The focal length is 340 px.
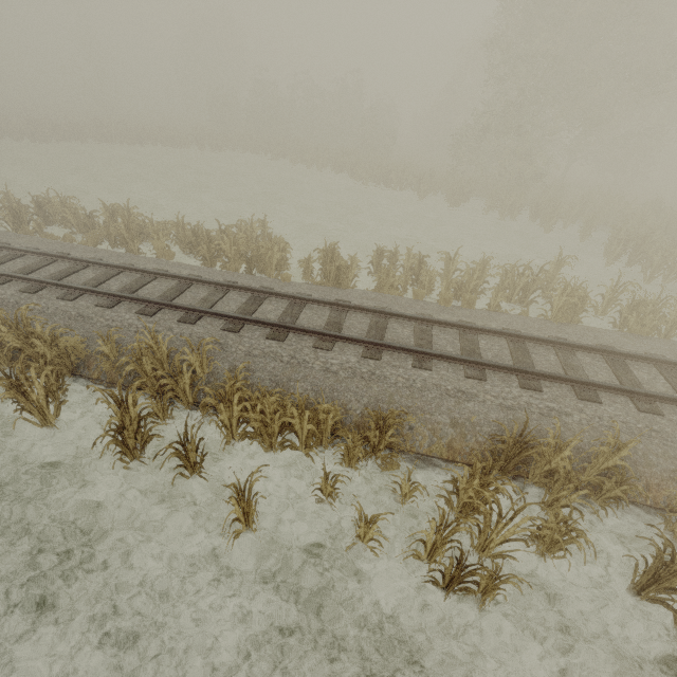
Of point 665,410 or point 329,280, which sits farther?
point 329,280

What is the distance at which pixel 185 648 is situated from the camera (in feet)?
15.0

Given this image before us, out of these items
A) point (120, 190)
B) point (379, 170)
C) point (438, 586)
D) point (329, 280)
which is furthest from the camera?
point (379, 170)

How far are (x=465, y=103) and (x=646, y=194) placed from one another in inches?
824

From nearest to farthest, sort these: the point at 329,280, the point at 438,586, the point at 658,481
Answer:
the point at 438,586 < the point at 658,481 < the point at 329,280

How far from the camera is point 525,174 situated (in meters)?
22.1

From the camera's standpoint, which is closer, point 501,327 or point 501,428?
point 501,428

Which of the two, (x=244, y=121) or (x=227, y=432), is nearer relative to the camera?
(x=227, y=432)

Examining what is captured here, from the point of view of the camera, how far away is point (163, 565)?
211 inches

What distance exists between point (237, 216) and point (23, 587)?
18538 millimetres

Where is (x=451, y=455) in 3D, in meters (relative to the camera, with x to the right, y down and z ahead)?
(2.27, 2.36, 6.82)

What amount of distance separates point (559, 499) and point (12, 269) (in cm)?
1556

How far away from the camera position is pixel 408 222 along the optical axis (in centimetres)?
2053

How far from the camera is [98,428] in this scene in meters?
7.33

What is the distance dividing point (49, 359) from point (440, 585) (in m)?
8.66

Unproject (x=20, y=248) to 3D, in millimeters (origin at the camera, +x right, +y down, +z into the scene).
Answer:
(-10564, -3006, 11250)

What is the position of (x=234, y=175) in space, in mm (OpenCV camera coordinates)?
(-8874, -13919, 28828)

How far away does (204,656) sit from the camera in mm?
4539

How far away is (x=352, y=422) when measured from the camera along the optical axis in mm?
7125

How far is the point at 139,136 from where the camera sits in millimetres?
34438

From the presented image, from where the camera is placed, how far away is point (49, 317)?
8.88m

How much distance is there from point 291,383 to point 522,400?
5.09 m
